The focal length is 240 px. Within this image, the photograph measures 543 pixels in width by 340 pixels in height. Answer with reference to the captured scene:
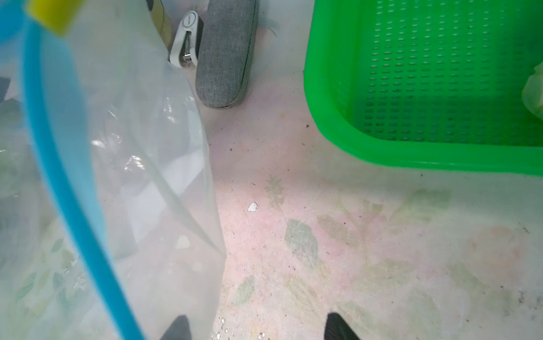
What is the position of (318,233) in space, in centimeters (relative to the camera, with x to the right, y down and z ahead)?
(4.8, 6.2, 25.3)

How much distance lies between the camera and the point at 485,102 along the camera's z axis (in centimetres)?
24.2

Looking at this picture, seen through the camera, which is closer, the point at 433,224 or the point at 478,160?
the point at 478,160

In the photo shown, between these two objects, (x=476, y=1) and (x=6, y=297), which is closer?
(x=476, y=1)

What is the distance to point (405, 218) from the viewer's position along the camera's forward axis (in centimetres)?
23.8

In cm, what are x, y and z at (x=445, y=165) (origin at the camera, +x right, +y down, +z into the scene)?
(10.8, -0.2, 16.2)

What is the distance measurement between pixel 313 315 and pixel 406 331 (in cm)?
8.0

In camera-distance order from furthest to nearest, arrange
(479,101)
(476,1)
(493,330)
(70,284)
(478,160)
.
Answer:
(70,284) > (476,1) > (479,101) > (493,330) > (478,160)

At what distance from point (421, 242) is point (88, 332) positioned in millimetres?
415

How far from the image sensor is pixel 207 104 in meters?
0.29

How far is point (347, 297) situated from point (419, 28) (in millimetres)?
266

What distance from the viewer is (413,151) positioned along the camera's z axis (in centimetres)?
16.6

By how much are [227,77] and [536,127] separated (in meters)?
0.29

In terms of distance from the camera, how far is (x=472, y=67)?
0.825 feet

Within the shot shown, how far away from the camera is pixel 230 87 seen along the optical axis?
0.29 metres

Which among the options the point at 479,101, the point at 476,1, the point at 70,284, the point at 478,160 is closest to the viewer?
the point at 478,160

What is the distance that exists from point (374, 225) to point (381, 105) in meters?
0.11

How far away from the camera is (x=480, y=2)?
26.4cm

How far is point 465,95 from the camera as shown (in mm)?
247

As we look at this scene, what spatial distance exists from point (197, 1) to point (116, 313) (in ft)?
1.35

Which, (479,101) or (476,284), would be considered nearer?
(476,284)

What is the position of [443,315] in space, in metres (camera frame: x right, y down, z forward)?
(0.147, 0.117, 0.213)

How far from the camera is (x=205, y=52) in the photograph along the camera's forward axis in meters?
0.30
